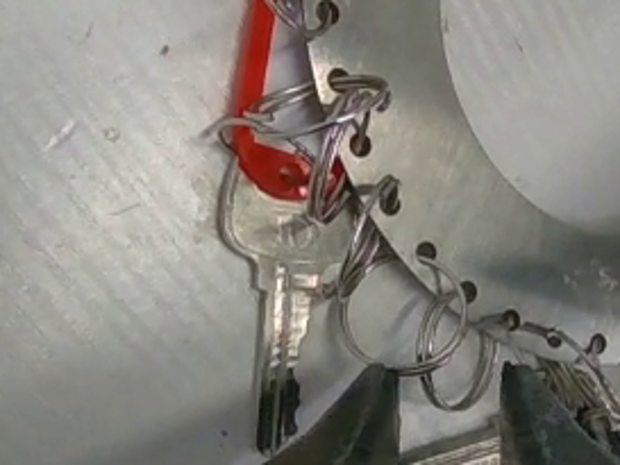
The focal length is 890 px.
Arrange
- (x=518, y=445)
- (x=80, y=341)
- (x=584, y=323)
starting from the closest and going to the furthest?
(x=518, y=445)
(x=80, y=341)
(x=584, y=323)

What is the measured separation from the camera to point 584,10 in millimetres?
183

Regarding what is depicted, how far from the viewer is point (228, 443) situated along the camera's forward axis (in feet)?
0.491

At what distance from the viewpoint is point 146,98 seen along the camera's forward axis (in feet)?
0.484

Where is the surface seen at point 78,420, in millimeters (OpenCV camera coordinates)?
(-35, 29, 141)

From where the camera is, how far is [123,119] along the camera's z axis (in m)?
0.146

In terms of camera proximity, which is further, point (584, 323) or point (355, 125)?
point (584, 323)

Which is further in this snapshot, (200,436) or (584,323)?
(584,323)

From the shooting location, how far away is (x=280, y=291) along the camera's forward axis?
15.4 centimetres

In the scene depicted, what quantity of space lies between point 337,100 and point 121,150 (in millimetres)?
36

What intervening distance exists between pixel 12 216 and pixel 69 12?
32mm

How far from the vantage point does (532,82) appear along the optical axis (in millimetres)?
177

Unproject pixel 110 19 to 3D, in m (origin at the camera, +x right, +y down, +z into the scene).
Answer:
(-0.030, -0.033, 0.146)

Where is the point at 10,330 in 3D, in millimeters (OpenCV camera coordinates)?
(-43, 14, 138)

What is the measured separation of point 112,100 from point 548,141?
3.35 inches

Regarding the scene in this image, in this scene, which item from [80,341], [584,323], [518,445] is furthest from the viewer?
[584,323]

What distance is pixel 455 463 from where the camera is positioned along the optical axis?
164 millimetres

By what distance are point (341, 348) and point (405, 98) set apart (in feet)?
0.151

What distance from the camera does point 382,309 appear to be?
16.2 centimetres

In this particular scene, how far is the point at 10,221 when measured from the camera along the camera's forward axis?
0.456 ft

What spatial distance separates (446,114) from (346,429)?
0.247 feet

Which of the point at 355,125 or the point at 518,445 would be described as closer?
the point at 518,445
